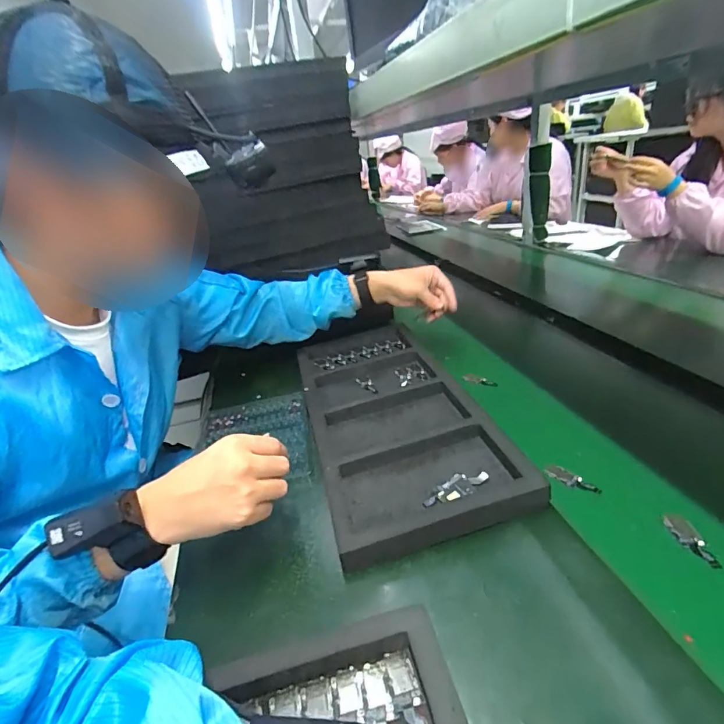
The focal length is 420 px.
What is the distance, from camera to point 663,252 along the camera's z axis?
1.312 meters

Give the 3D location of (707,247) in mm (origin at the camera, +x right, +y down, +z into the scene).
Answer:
(959, -319, 1179)

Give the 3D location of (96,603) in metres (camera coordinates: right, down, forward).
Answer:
(-0.230, 0.209, 0.368)

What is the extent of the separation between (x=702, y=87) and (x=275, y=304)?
1.191 m

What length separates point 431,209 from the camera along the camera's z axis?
2.513 m

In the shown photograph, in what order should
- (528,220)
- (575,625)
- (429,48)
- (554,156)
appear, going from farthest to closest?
(554,156) → (528,220) → (429,48) → (575,625)

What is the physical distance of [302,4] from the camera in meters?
0.911

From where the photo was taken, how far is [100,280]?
1.416 feet

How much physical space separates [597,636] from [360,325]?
26.92 inches

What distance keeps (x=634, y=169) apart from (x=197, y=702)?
142.7 cm

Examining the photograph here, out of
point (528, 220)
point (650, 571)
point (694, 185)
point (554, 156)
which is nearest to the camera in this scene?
point (650, 571)

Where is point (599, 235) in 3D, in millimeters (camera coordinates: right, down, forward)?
(879, -466, 1570)

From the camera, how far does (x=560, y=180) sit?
1.877 meters

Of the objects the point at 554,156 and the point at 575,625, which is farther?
the point at 554,156

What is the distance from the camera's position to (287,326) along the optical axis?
30.15 inches

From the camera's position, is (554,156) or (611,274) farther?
(554,156)

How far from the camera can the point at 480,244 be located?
5.473 feet

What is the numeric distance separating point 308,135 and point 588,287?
2.858ft

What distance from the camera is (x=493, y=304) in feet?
3.452

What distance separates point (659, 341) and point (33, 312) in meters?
1.197

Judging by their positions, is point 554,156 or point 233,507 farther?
point 554,156

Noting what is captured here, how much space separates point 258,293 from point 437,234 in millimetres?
1290

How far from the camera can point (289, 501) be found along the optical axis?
1.714 ft
